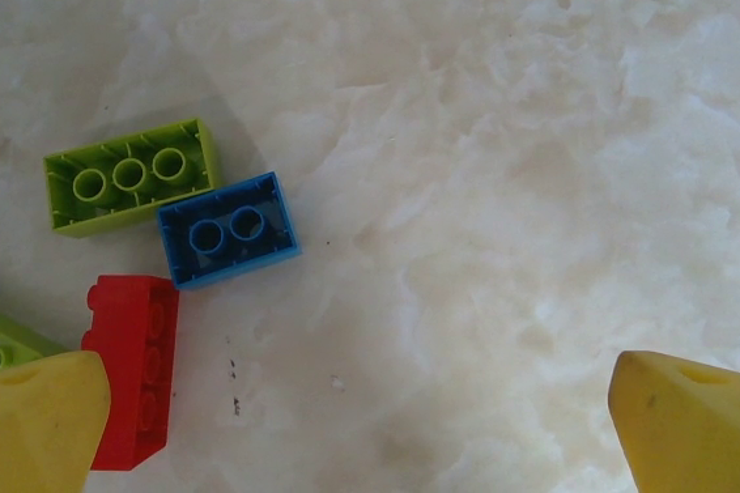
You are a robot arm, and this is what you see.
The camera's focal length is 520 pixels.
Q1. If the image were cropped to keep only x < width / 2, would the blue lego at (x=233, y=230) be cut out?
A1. no

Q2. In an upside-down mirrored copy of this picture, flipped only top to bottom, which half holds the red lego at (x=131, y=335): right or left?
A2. left

